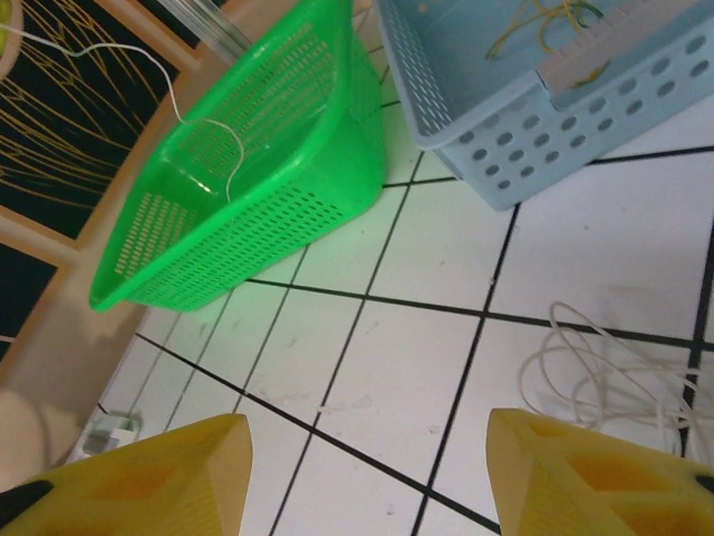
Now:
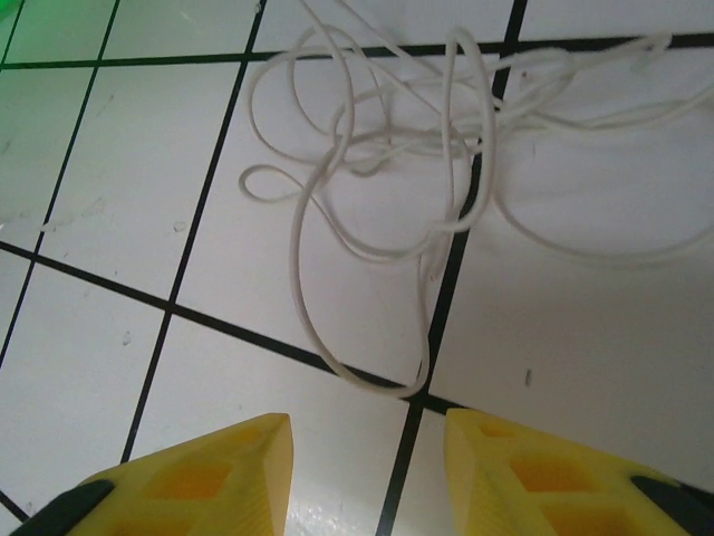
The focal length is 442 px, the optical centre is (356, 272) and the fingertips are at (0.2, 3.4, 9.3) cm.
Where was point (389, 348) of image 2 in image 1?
out of view
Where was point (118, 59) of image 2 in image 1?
[382, 297]
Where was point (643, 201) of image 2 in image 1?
out of view
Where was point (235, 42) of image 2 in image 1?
[475, 303]
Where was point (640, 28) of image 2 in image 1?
out of view
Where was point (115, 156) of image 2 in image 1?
[380, 367]
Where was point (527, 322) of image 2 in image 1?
out of view
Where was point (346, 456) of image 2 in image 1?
out of view
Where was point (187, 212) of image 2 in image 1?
[440, 420]
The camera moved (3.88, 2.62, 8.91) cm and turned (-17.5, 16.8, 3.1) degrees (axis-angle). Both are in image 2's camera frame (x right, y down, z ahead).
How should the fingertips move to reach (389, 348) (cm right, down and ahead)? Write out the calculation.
Match in image 1: out of view, so can't triangulate
Depth ~ 12.2 cm
Right of the camera = (x - centre x) * depth / focal length = (389 - 356) * 12.2 / 442 = 0.9 cm
Down from the camera = (y - centre y) * depth / focal length = (348 - 272) * 12.2 / 442 = 2.1 cm
Offset = (right, down, depth) - fingertips = (0.9, 2.1, 12.2) - (0.2, 3.4, 9.3) = (0.7, -1.3, 2.9) cm
Would closing now pinch that exact spot? no
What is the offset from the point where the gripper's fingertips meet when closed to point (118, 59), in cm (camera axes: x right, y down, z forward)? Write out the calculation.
Match in image 1: (382, 297)
Lens distortion: small
Without the rotation = (382, 297) rotated by (17.5, -16.8, -3.1) degrees = (246, 160)
Disparity in x = 246 - 118 = 128 px
Pixels from centre = 246 - 356 = -110 px
Depth = (focal length * move right - pixels from centre * move ahead) / disparity = (442 * 3.88 - (-110) * 8.91) / 128 = (1714.96 - (-980.1)) / 128 = 2695.06 / 128 = 21.1 cm
Right of the camera ~ -11.6 cm
Down from the camera ~ -10.2 cm
Offset = (right, down, depth) - fingertips = (-11.6, -10.2, 21.1) - (0.2, 3.4, 9.3) = (-11.8, -13.6, 11.8) cm
Would closing now pinch that exact spot? no
